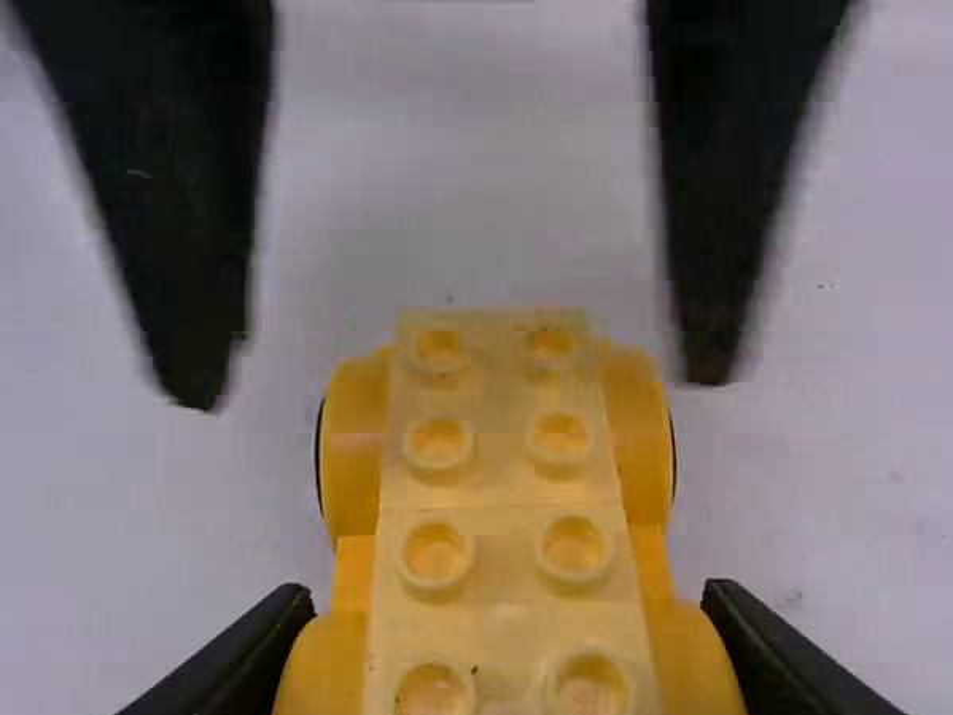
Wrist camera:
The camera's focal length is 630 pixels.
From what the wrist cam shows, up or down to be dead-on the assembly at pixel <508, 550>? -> up
